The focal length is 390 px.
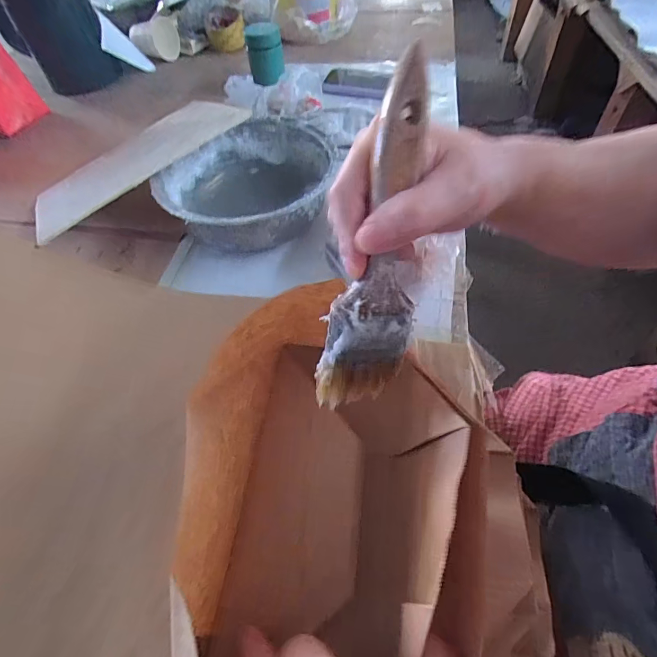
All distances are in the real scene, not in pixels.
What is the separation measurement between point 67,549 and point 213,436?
14.7cm

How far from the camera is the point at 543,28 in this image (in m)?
1.76

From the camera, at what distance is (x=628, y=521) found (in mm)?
257

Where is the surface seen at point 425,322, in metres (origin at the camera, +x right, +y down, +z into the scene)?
(0.102, -0.006, 0.409)

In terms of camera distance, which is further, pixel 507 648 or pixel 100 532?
pixel 100 532

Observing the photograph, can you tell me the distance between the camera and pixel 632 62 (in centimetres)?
96.6

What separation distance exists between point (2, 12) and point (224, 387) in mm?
974

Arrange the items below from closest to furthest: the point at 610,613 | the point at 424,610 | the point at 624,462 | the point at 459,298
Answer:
the point at 424,610, the point at 610,613, the point at 624,462, the point at 459,298

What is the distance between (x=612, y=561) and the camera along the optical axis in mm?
255

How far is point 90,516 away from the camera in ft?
0.92

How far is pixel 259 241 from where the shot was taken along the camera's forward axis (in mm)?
450

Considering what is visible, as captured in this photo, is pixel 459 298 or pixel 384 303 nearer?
pixel 384 303

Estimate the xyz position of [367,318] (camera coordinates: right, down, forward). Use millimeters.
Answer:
(21, -5, 208)

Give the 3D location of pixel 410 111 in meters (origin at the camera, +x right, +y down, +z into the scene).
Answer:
(0.036, -0.095, 0.171)

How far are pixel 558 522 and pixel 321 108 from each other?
64.7 centimetres

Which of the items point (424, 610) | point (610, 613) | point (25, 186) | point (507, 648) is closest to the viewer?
point (424, 610)

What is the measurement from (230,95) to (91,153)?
0.27 m

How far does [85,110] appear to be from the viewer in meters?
0.75

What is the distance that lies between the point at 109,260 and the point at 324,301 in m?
0.36

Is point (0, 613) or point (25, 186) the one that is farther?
point (25, 186)

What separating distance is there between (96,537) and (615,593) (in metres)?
0.34

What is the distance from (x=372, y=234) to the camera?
17.8 centimetres

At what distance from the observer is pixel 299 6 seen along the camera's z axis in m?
0.83
